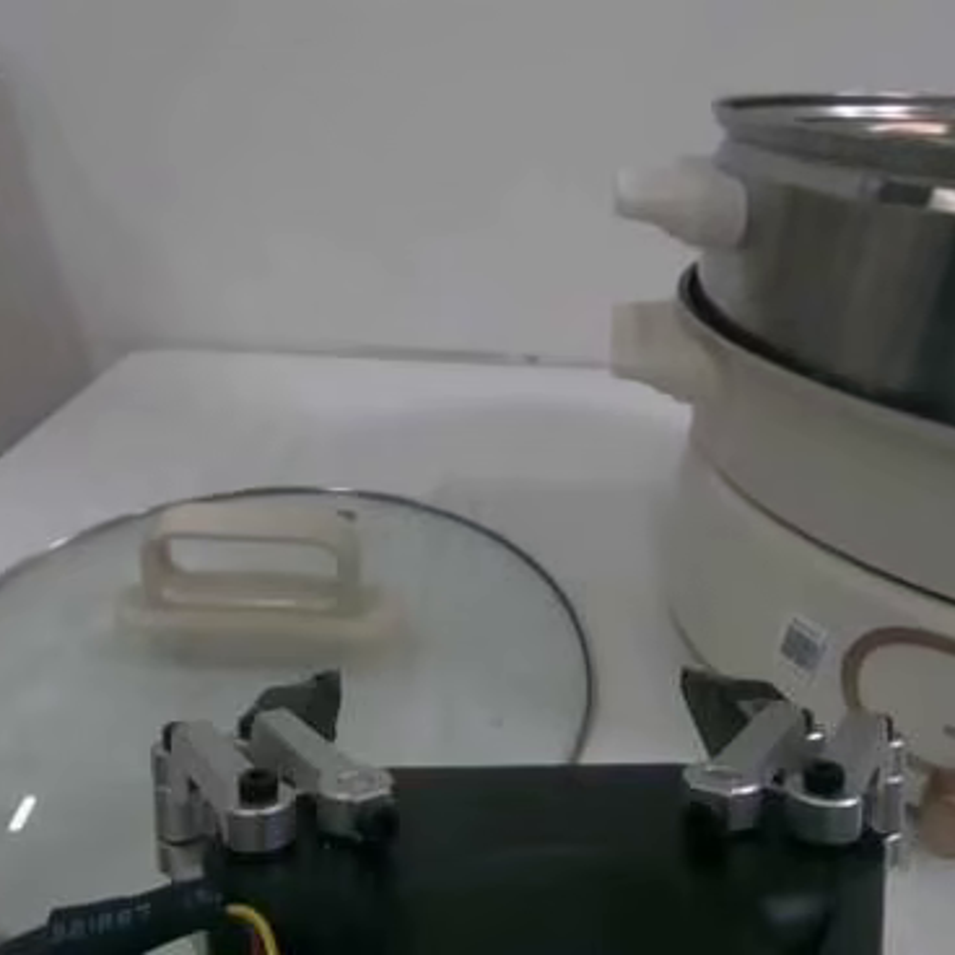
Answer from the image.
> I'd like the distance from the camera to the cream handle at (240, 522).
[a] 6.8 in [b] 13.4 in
[b]
